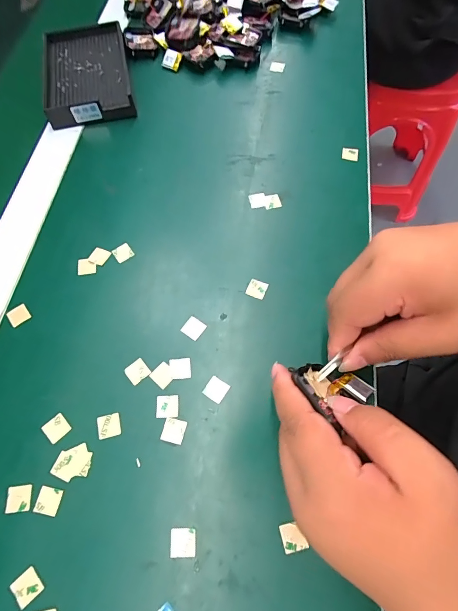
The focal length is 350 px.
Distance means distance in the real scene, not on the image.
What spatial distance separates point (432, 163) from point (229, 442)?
110.5cm

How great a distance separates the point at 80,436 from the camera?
24.6cm

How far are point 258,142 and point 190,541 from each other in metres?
0.35

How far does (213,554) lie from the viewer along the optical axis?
21.7cm

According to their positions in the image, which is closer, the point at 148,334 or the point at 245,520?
the point at 245,520

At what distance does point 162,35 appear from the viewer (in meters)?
0.41

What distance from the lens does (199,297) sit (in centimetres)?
28.9

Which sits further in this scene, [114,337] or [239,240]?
[239,240]

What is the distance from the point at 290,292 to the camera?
0.29 metres

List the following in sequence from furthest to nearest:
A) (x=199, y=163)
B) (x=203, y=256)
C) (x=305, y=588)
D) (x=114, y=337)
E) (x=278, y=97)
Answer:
(x=278, y=97)
(x=199, y=163)
(x=203, y=256)
(x=114, y=337)
(x=305, y=588)

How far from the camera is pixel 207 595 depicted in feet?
0.69

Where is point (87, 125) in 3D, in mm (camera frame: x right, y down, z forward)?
(-151, -192, 372)

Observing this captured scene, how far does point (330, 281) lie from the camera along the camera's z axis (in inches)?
11.62

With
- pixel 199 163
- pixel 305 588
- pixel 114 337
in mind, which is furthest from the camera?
pixel 199 163

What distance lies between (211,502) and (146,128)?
1.169 ft

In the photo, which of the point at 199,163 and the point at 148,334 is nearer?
the point at 148,334

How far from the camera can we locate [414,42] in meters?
0.70

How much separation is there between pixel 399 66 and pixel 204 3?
0.55 metres

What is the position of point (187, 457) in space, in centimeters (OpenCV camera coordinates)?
(-2.9, 10.4, 24.0)

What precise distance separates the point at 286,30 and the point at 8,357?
47.8 cm

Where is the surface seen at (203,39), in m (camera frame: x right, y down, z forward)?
(-0.031, -0.314, 0.411)

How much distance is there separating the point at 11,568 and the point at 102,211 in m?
0.27

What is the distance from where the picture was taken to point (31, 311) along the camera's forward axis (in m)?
0.29
